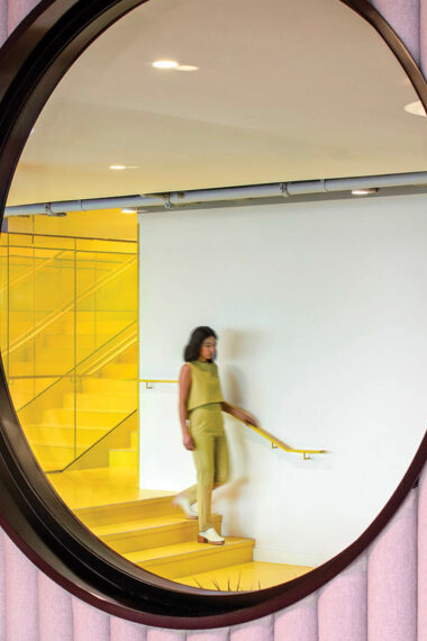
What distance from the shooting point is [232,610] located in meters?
2.71

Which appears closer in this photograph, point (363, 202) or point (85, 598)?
point (85, 598)

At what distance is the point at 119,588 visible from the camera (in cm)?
292

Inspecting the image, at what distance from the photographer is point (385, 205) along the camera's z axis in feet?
10.8

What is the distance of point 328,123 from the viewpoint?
3.31 m

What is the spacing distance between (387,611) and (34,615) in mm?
1007

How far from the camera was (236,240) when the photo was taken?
138 inches

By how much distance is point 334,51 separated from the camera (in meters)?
3.07

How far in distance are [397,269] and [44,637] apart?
150 centimetres

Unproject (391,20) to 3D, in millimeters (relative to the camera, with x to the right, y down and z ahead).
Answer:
(357, -600, 2343)

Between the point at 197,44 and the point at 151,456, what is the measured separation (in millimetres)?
1225

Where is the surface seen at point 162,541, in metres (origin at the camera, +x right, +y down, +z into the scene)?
(-0.15, 0.63, 3.28)

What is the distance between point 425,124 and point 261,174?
494 millimetres

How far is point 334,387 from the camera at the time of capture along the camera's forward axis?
3.67 meters

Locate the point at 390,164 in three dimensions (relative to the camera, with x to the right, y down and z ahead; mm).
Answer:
(491, -432, 3240)

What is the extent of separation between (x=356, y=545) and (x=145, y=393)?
1.30m

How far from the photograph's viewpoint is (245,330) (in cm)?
364

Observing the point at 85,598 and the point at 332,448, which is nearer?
the point at 85,598

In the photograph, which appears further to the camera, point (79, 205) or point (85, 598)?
point (79, 205)

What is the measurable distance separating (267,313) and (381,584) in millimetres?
1339

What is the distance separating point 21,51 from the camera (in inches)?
119
